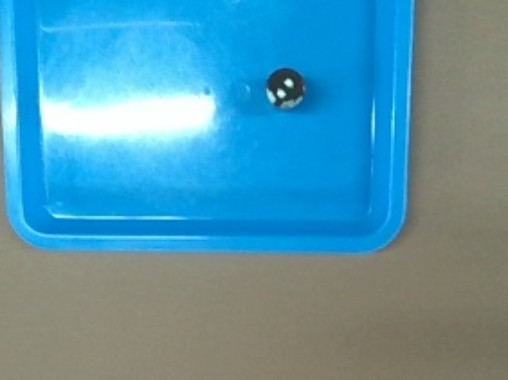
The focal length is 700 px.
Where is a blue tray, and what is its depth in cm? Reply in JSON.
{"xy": [146, 26], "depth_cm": 58.1}
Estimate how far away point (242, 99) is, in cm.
58.9
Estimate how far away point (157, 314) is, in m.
0.623
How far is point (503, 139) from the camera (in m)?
0.586
